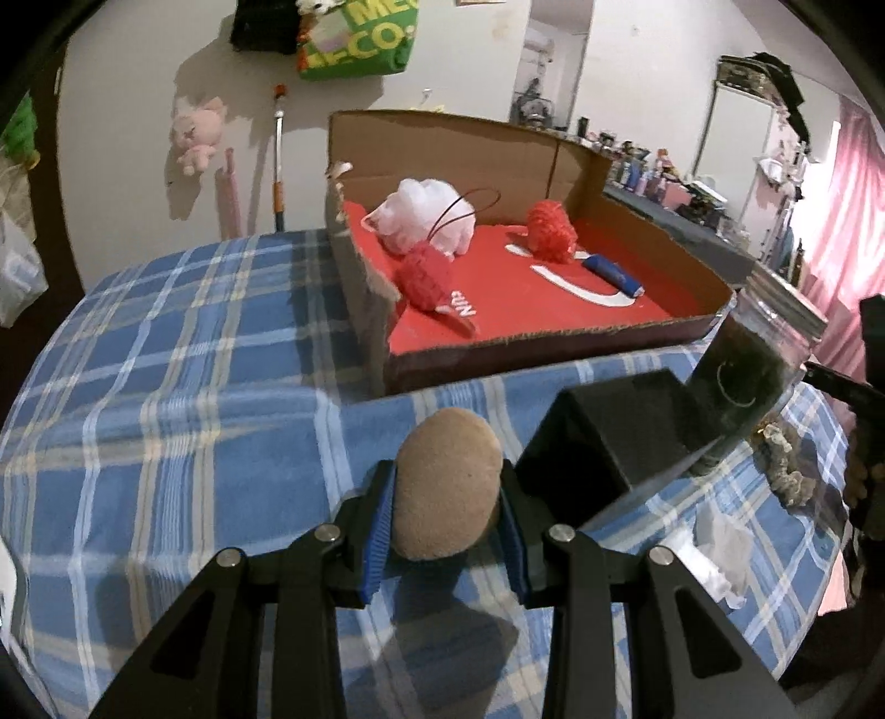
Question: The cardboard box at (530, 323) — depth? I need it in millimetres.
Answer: 245 mm

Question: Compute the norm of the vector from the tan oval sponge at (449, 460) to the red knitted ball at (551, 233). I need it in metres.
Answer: 0.312 m

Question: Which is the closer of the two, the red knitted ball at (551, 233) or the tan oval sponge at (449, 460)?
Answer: the tan oval sponge

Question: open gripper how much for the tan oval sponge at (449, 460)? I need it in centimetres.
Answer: 3.4 cm

